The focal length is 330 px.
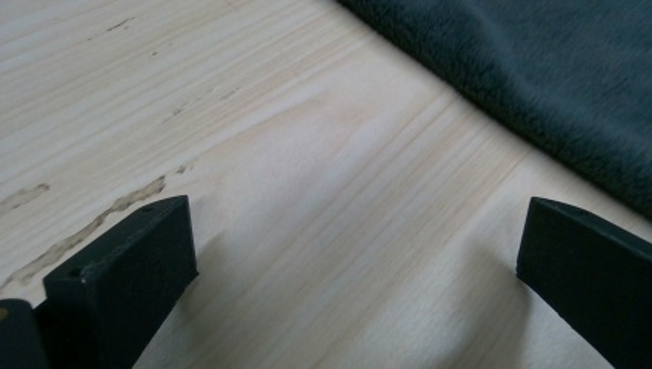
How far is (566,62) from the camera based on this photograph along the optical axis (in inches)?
5.09

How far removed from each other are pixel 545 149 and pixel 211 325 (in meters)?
0.123

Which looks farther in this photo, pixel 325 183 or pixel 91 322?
pixel 325 183

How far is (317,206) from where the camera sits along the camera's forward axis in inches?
4.23

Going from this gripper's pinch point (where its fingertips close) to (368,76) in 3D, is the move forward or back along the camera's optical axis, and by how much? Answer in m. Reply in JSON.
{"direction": "forward", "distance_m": 0.020}

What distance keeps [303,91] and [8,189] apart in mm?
105

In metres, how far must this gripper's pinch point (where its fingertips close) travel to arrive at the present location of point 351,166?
0.014

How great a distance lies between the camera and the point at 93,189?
109 mm

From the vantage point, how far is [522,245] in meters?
0.086

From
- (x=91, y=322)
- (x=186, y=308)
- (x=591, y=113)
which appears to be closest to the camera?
(x=91, y=322)

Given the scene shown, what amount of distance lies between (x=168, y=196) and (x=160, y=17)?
0.090 metres

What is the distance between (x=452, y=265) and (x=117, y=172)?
4.43 inches

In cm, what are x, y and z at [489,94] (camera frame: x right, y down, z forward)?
(6.0, -3.3, 12.2)

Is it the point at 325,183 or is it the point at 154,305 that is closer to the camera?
the point at 154,305

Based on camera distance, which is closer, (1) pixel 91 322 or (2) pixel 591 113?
(1) pixel 91 322

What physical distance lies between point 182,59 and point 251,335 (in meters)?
0.110

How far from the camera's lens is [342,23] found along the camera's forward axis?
147 millimetres

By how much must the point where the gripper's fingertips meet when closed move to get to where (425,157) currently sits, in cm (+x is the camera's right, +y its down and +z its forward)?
(2.5, -1.7, 0.3)

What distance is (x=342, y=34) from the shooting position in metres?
0.143

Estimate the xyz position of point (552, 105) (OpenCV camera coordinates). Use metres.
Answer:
(0.081, -0.029, 0.119)

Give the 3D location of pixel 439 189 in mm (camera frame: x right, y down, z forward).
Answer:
(37, 2, 110)

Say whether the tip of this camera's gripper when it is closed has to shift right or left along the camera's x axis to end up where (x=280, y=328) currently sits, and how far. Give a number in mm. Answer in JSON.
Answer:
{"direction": "left", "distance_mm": 22}

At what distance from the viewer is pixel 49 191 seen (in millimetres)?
109

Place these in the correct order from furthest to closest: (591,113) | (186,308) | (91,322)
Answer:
(591,113) > (186,308) > (91,322)

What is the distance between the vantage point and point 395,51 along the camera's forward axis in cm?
13.9

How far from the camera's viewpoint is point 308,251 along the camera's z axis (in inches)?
3.97

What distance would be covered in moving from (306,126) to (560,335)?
100 millimetres
